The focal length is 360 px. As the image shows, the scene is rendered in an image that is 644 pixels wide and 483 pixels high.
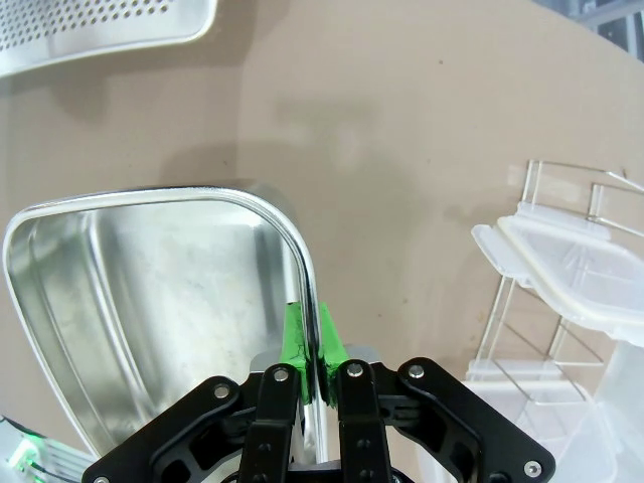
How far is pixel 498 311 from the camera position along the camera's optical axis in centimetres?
32.3

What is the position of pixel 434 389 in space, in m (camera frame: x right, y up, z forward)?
(0.032, -0.040, 0.095)

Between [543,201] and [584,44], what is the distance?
17.6cm

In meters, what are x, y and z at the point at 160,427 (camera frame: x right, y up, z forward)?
(-0.043, -0.047, 0.083)

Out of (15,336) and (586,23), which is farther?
(15,336)

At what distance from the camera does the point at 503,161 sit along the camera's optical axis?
0.952ft

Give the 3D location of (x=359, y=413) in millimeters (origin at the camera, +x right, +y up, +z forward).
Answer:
(10, -42, 88)

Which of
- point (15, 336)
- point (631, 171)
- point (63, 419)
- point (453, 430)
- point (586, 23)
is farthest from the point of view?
point (63, 419)

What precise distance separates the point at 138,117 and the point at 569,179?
0.40 metres

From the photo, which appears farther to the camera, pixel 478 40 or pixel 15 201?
pixel 15 201

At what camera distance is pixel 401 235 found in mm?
306

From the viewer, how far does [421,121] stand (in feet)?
0.93

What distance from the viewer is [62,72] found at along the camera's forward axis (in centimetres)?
26.5

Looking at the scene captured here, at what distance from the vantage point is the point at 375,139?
28.7 centimetres

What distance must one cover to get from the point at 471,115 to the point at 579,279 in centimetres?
16.3

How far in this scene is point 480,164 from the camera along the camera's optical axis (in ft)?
0.95

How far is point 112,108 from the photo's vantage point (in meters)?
0.28

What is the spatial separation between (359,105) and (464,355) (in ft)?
0.83

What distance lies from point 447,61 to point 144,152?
27.1 cm

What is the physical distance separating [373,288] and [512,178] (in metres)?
0.16

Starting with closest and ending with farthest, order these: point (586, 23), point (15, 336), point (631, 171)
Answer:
1. point (586, 23)
2. point (631, 171)
3. point (15, 336)

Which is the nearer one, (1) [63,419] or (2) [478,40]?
(2) [478,40]

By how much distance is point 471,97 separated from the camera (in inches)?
10.92
